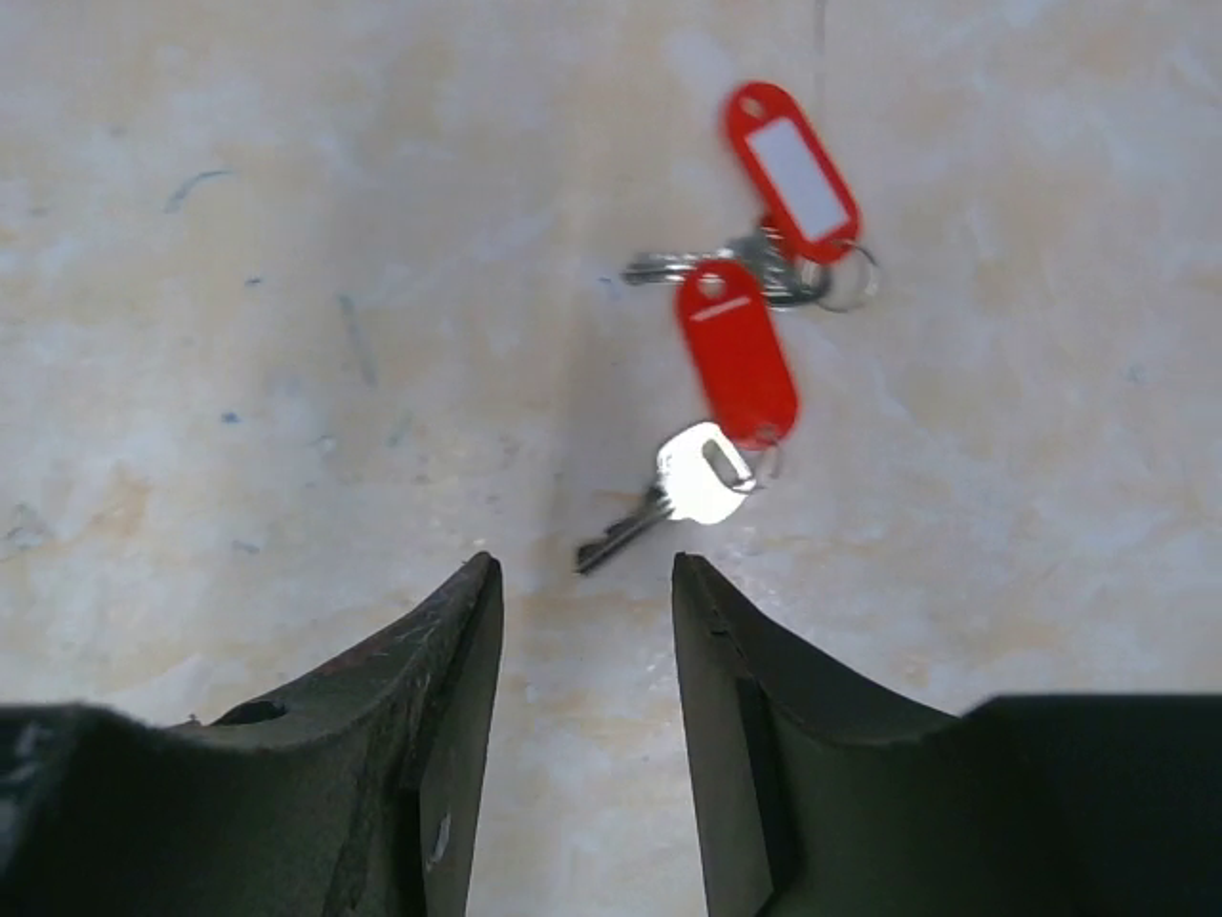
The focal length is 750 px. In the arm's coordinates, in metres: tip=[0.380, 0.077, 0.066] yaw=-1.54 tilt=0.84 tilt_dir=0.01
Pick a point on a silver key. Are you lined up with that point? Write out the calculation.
Silver key: at (690, 488)
Where the gripper would land if lowered vertically: (591, 535)
Gap right in the image ≈ 0.025 m
Gap up in the image ≈ 0.013 m
Image right, in the arm's axes = (cos(yaw), sin(yaw)) = (cos(-1.54), sin(-1.54)) = (0.031, -1.000)
Image up, in the arm's axes = (-sin(yaw), cos(yaw)) = (1.000, 0.031)
Move = gap right × image right + gap up × image up = 0.025 × (0.031, -1.000) + 0.013 × (1.000, 0.031) = (0.014, -0.025) m
New position = tip + move = (0.380, 0.077) + (0.014, -0.025) = (0.394, 0.052) m
Length of the move = √(0.014² + (-0.025)²) = 0.029 m
Lined up (within 0.02 m)? 0.029 ≥ 0.02, so no
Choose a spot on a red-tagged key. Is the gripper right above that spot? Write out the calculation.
Red-tagged key: at (722, 314)
Where the gripper would land if lowered vertically: (591, 535)
Gap right in the image ≈ 0.033 m
Gap up in the image ≈ 0.057 m
Image right, in the arm's axes = (cos(yaw), sin(yaw)) = (cos(-1.54), sin(-1.54)) = (0.031, -1.000)
Image up, in the arm's axes = (-sin(yaw), cos(yaw)) = (1.000, 0.031)
Move = gap right × image right + gap up × image up = 0.033 × (0.031, -1.000) + 0.057 × (1.000, 0.031) = (0.058, -0.031) m
New position = tip + move = (0.380, 0.077) + (0.058, -0.031) = (0.438, 0.046) m
Length of the move = √(0.058² + (-0.031)²) = 0.066 m
Lined up (within 0.02 m)? 0.066 ≥ 0.02, so no
